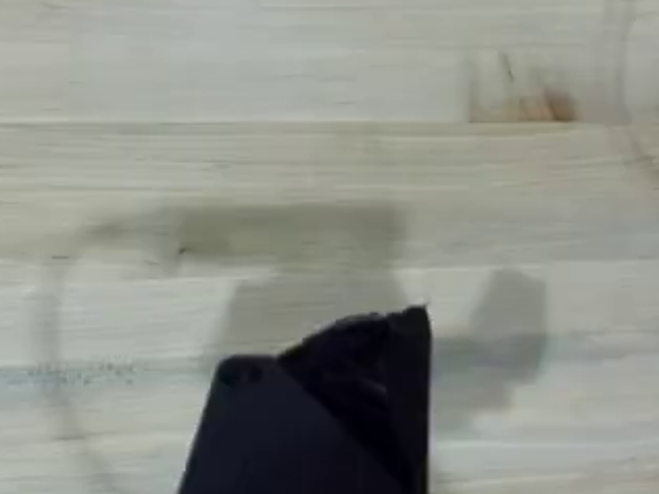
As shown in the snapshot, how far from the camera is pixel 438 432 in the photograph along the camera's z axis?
0.474 metres

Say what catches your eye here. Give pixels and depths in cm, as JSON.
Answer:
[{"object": "bare table", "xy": [186, 76], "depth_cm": 46.8}]

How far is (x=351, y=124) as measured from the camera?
1.555 ft

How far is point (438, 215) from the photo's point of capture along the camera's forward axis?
47.7 centimetres

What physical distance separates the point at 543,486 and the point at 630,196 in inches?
7.89

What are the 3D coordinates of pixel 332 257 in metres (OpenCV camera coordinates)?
(0.003, 0.007, 0.472)

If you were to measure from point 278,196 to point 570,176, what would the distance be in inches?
7.45

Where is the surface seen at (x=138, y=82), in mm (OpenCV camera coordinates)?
(-109, -96, 466)

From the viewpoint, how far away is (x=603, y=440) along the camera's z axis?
0.482 m

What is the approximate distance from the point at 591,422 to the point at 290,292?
21.5 cm

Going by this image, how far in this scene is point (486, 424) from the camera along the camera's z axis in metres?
0.477

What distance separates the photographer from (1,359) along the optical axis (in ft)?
1.501

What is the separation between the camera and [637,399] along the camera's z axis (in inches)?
19.08

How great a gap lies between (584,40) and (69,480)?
0.418 meters

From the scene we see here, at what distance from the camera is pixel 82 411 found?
0.460 m
